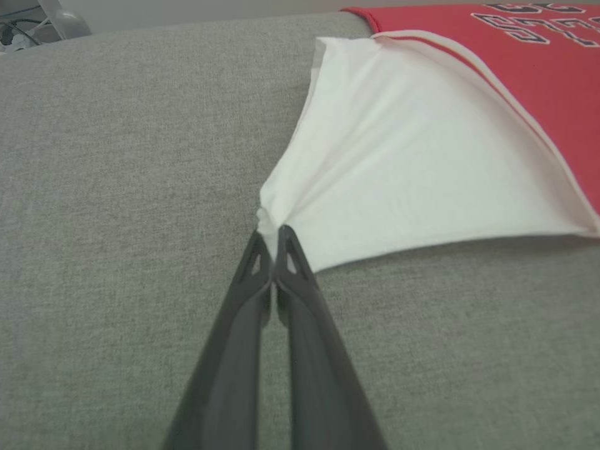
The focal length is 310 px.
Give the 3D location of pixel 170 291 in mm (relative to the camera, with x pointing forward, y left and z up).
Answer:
(108, 48, -25)

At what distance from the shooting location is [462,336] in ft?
0.380

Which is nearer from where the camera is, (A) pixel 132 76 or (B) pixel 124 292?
(B) pixel 124 292

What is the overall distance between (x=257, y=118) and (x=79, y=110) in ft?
0.287

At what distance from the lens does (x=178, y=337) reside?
104mm

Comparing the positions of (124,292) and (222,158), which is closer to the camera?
(124,292)

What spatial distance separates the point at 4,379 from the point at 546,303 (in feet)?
0.650

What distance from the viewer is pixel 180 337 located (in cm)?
10.4

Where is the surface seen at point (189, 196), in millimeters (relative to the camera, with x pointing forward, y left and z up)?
(122, 46, 12)

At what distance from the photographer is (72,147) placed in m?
0.125

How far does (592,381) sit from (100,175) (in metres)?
0.205

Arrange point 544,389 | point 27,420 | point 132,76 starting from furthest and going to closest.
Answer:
point 132,76
point 544,389
point 27,420

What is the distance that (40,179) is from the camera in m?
0.119

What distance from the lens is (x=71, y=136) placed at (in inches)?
5.02

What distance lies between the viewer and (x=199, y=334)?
10.6 cm

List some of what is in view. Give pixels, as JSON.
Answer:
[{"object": "lettering", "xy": [565, 25]}]

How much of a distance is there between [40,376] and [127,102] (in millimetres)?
120

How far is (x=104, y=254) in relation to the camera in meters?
0.110
